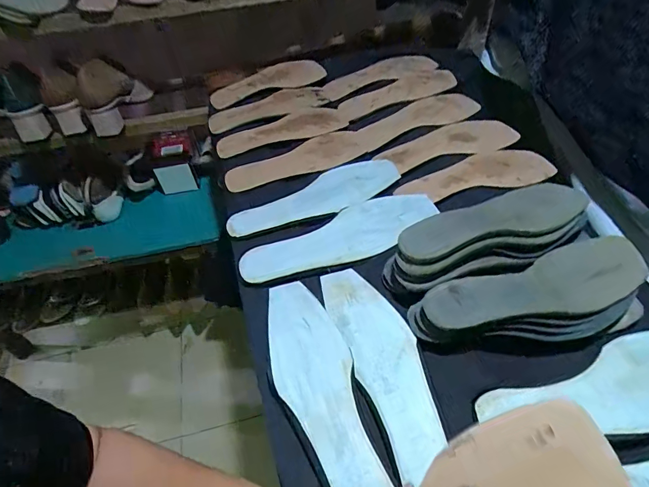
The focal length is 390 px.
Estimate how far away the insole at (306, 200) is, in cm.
57.6
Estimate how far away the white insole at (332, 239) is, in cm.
52.0
